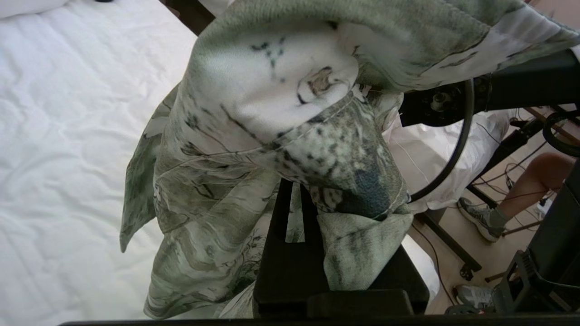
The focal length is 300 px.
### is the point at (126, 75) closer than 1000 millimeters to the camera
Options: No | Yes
Yes

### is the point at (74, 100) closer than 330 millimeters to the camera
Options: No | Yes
No

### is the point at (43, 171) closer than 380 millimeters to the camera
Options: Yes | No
No

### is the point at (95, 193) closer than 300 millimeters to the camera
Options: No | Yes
No

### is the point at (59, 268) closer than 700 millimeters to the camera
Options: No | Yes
Yes

